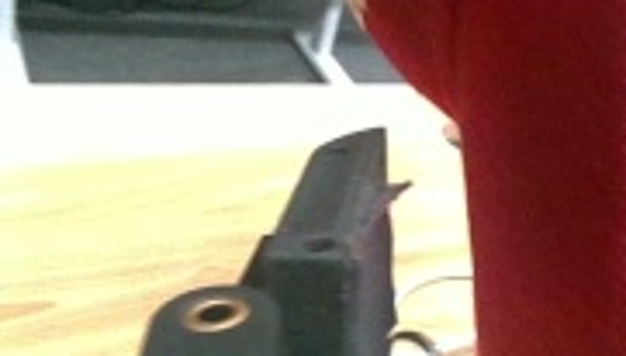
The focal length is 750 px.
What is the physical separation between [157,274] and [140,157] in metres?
0.099

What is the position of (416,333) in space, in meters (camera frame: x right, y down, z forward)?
(0.053, 0.079, 0.377)

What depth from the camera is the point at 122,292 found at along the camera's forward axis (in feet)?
1.200

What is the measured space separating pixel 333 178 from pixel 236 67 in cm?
178.7

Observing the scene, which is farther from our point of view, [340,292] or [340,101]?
[340,101]

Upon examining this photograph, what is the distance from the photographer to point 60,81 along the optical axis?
163.1cm

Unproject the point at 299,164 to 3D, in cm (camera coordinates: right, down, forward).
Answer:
(-0.7, -0.9, 48.7)

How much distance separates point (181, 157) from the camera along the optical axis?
18.30 inches

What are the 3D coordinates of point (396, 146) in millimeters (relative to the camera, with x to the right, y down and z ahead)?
(60, -22, 531)

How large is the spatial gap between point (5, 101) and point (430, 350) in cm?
29.1

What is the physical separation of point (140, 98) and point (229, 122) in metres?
0.059

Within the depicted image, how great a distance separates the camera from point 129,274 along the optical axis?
0.376m

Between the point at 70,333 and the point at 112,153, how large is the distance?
14.1 centimetres

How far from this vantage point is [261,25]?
6.807 feet

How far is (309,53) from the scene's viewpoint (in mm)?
1962

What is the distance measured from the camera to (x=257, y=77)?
182.9cm

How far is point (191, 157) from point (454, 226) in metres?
0.165

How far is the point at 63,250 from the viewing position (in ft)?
1.251

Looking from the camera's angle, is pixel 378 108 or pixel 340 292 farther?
pixel 378 108

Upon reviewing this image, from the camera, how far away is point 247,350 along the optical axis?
68mm
